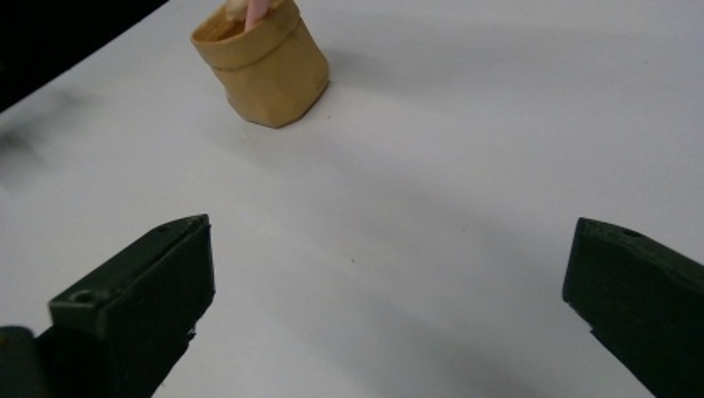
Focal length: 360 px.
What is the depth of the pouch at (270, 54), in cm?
26.1
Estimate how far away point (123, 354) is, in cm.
5.9
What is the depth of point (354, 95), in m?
0.282
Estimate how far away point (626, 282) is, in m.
0.072
